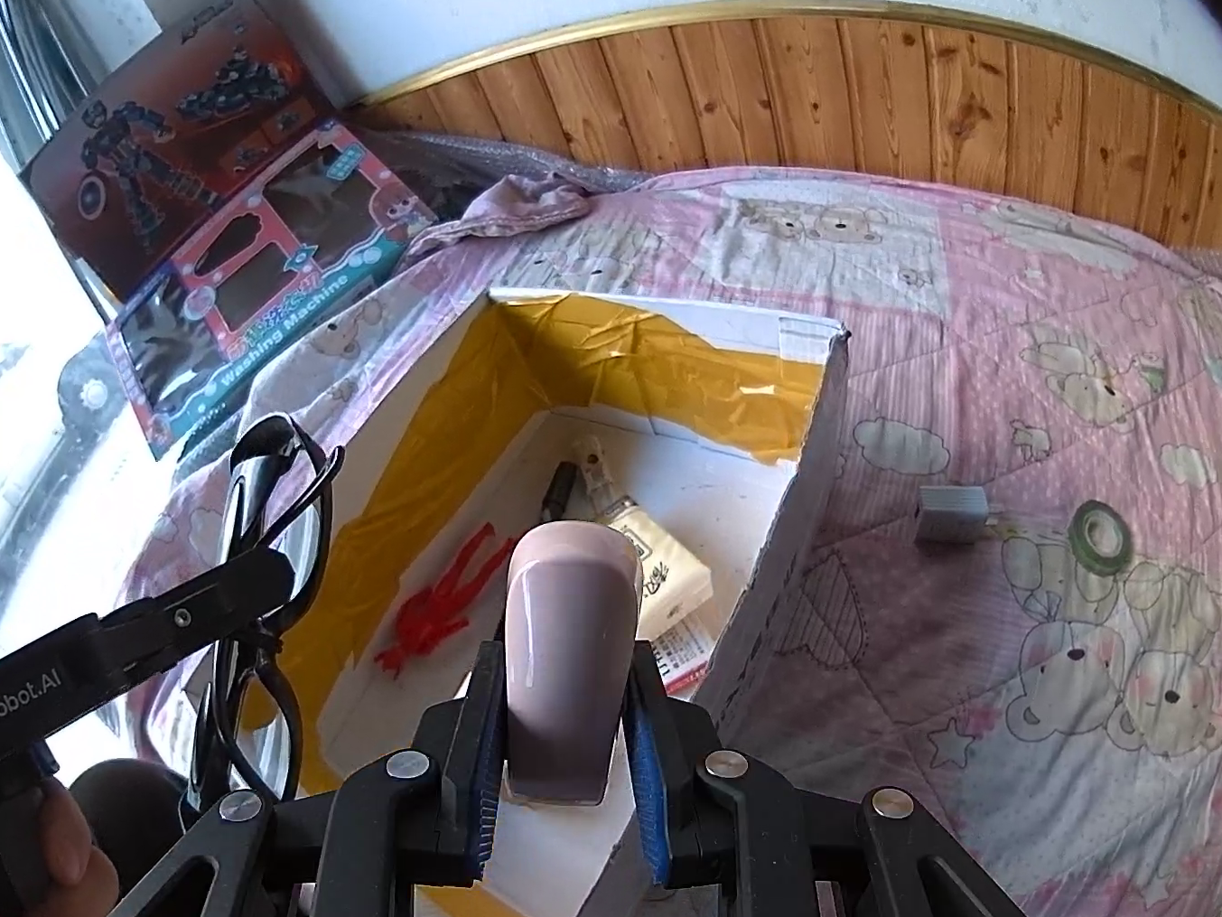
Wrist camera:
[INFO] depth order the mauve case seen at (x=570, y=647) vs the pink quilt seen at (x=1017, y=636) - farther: the pink quilt
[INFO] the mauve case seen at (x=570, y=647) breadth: 23 mm
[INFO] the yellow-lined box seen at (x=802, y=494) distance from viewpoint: 204 mm
